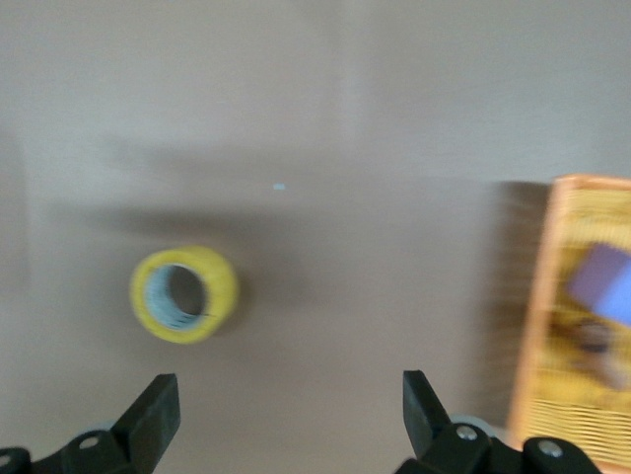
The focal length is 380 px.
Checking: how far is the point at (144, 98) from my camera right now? 46.3 centimetres.
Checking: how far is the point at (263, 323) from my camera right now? 47.6 centimetres.
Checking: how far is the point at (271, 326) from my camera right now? 47.5 centimetres.
